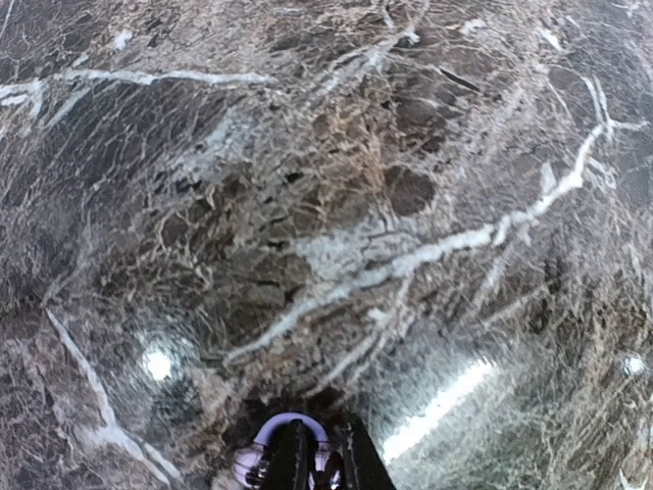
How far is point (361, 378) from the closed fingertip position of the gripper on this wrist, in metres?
0.02

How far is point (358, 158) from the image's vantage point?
0.342ft

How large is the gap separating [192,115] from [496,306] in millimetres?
117

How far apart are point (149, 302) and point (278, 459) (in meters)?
0.06

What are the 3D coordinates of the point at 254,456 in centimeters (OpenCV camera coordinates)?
(-1.9, 6.4, 9.2)

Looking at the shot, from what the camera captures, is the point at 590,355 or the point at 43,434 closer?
the point at 43,434

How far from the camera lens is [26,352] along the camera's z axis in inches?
3.51

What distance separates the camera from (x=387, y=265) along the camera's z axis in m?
0.10

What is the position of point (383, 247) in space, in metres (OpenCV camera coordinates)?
(0.019, 0.000, 0.103)

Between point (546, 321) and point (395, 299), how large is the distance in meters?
0.06

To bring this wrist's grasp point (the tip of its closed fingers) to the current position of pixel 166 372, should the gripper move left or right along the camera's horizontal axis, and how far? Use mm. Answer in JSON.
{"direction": "left", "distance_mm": 48}

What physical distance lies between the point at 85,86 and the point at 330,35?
0.09 meters

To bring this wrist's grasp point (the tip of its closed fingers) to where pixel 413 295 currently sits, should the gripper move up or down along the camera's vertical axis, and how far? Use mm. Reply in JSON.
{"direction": "up", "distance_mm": 39}

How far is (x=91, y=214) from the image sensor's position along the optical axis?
3.75 inches

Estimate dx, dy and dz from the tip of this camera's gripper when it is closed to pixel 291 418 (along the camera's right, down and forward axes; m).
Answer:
(-0.010, -0.003, 0.003)

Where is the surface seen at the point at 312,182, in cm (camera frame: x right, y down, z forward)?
(-0.2, -1.9, 10.3)

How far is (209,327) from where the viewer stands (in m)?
0.10

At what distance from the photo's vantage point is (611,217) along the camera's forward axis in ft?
0.37

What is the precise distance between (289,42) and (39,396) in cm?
15.2

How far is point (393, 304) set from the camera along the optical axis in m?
0.10

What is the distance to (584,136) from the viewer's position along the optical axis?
115 mm

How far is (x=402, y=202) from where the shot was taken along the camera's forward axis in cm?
10.5

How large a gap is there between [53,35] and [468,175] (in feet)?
0.56
